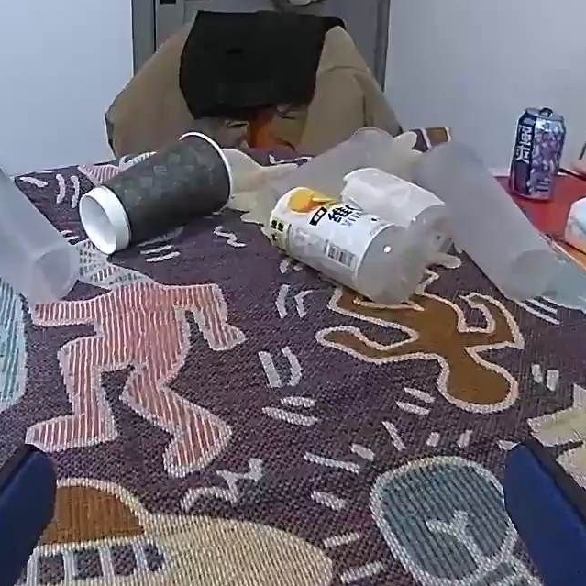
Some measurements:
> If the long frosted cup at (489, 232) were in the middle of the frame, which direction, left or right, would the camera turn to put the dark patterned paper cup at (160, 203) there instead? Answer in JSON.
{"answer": "left"}
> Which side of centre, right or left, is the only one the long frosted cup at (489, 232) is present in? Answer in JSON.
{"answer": "right"}
